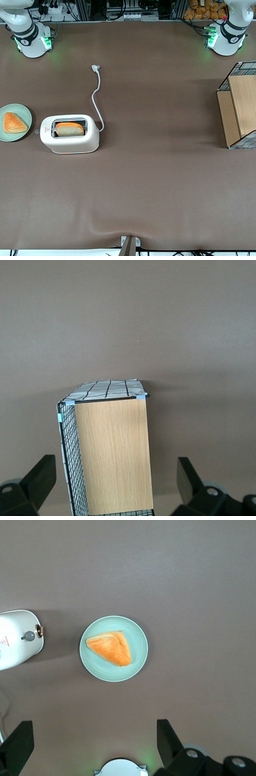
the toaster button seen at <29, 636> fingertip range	38.6 cm
